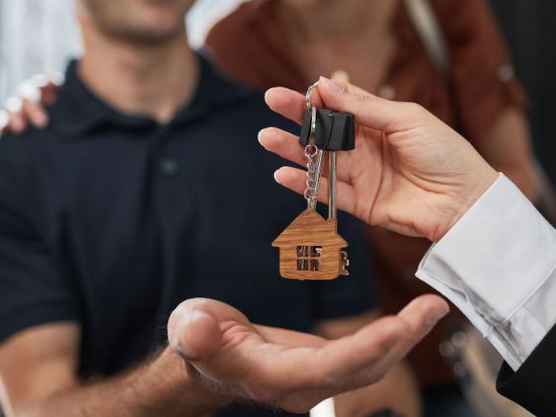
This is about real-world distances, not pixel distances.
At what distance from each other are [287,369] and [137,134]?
48cm

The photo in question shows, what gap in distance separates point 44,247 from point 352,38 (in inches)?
14.5

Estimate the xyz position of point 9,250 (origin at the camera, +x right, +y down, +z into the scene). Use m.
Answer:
(-0.27, 0.04, 0.83)

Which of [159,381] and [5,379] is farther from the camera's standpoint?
[5,379]

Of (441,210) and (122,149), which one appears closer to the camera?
(441,210)

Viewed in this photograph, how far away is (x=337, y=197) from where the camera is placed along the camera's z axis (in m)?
0.54

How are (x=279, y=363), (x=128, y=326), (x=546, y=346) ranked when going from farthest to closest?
(x=128, y=326) → (x=546, y=346) → (x=279, y=363)

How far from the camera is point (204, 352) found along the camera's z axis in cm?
44

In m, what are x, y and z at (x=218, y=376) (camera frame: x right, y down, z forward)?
(-0.03, 0.10, 0.48)

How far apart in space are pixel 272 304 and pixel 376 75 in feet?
0.77

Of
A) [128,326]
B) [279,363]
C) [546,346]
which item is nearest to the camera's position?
[279,363]

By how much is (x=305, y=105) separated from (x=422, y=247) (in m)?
0.18

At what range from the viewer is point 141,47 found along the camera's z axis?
2.71 ft

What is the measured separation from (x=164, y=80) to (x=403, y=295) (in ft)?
1.07

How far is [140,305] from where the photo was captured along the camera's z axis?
31.0 inches

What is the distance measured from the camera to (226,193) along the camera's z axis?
2.66 feet

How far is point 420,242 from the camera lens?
0.61 meters

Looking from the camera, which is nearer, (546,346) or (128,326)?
(546,346)

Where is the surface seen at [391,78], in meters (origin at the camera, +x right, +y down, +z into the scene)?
(0.10, -0.12, 0.75)

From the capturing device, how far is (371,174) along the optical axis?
1.79 feet

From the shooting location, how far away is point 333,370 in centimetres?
41

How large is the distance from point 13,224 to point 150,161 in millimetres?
150

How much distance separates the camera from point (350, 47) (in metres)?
0.81
